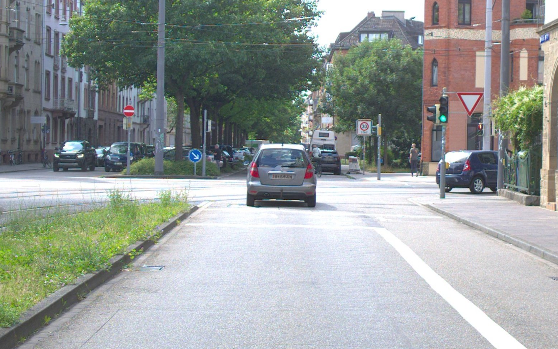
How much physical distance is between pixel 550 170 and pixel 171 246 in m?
15.1

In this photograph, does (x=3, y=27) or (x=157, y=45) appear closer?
(x=157, y=45)

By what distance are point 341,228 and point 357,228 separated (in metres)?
0.30

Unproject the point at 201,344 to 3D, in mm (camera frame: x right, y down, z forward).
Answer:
(-606, 1317, 9623)

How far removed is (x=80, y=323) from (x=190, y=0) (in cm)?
5956

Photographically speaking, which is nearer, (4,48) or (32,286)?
(32,286)

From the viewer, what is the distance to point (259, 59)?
7243 cm

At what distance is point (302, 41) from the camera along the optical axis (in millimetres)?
75778

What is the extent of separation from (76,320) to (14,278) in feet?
6.73

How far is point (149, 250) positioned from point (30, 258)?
2.30 metres

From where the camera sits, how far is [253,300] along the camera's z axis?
12.5 meters

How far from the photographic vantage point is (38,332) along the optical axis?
33.0ft

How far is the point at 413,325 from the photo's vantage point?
10.8m

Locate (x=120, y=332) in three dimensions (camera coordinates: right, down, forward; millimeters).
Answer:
(-1305, 1291, 10175)

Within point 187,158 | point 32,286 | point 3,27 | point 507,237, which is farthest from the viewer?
point 3,27

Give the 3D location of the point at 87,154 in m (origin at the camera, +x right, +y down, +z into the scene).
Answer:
(-11.10, -1.16, 71.69)

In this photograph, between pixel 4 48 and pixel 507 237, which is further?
pixel 4 48

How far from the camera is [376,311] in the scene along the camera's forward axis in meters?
11.5

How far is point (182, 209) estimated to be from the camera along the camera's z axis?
24.4 m

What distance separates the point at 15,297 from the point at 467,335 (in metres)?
3.80

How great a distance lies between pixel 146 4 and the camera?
62.6 m

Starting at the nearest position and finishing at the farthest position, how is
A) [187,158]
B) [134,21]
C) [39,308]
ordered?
[39,308] < [134,21] < [187,158]

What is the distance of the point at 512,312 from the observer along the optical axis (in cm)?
1185
